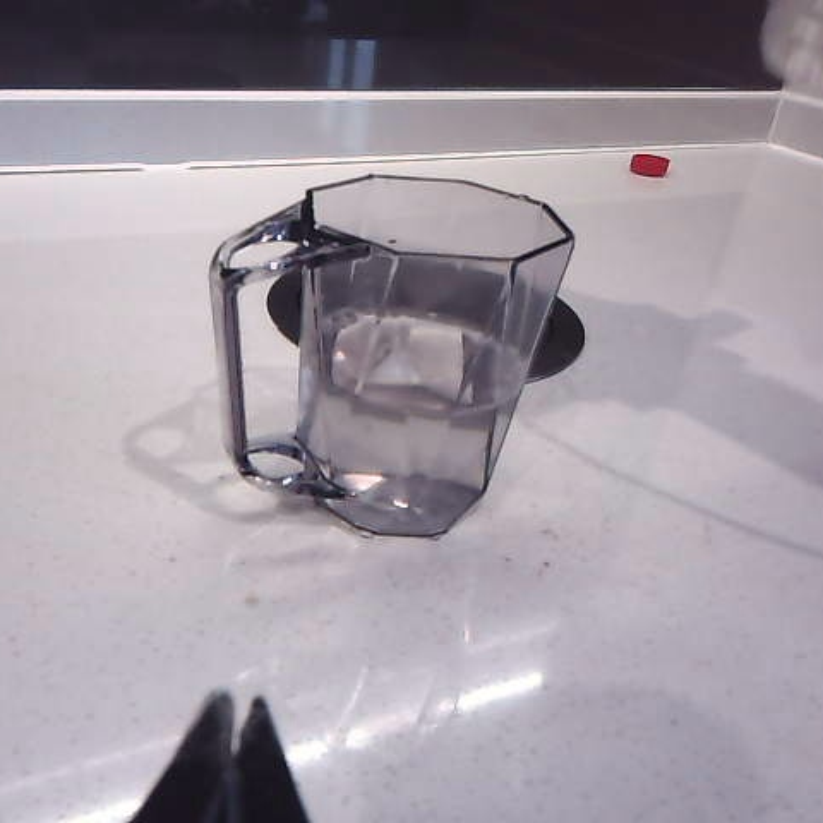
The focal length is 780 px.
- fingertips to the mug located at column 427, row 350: 0.14 m.
